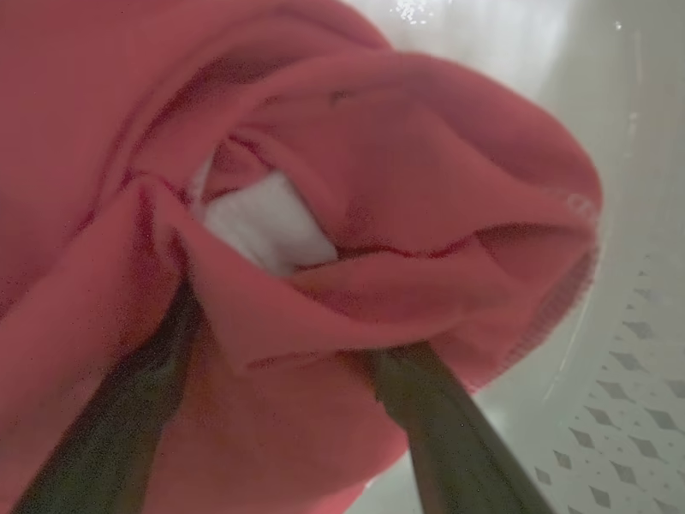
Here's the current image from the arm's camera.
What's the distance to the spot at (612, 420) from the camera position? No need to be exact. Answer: 14cm
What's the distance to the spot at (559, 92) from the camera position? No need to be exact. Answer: 12cm
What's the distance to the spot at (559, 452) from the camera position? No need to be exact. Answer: 16cm
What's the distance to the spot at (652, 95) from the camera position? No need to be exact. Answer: 11cm
